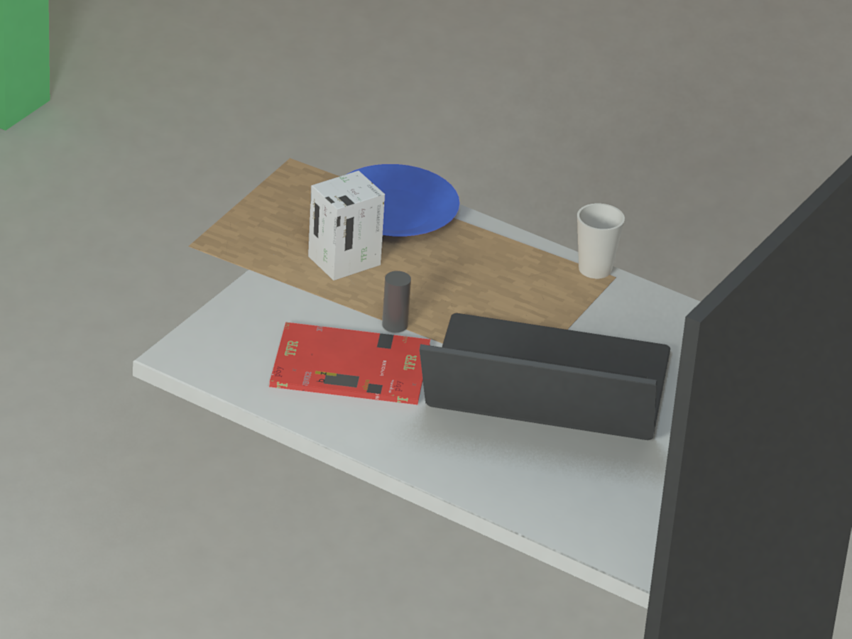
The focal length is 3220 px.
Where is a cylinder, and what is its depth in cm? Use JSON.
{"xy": [396, 301], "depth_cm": 445.1}
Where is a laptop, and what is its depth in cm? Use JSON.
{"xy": [545, 382], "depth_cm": 419.5}
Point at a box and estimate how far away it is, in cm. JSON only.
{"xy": [346, 225], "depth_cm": 452.9}
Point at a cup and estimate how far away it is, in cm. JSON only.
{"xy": [598, 238], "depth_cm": 456.6}
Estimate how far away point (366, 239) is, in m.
4.57
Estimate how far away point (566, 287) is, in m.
4.59
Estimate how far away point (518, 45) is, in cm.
675.8
